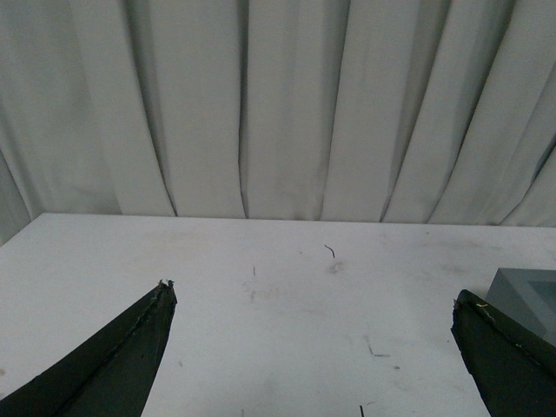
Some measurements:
Where along the depth axis is pixel x=207, y=234, counting from the camera in centimetres? Digits only.
57.3
How far is pixel x=207, y=234 from pixel x=114, y=62 in centimetres? Digits only.
28.0
Tell me how far it is between pixel x=44, y=82 and pixel x=83, y=249. In centimetres, please. Digits only.
24.6
